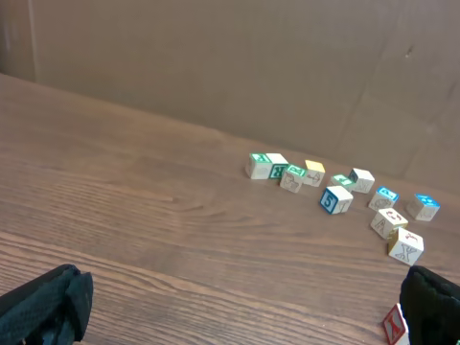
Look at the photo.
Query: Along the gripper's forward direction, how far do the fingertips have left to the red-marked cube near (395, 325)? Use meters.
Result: approximately 0.131m
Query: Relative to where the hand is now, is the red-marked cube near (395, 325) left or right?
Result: right
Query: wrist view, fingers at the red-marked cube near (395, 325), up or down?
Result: down
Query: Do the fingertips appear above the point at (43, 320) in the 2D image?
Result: yes
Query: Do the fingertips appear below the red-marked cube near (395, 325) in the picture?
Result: no
